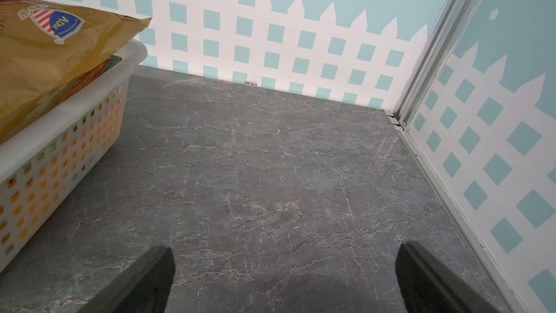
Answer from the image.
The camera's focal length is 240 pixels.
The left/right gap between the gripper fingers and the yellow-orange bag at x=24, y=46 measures 7.1 inches to the left.
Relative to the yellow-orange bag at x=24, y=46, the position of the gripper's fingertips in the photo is lower.
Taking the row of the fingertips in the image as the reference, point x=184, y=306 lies below it.
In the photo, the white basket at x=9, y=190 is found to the left of the gripper.
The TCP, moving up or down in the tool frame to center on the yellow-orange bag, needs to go 2.4 inches up.
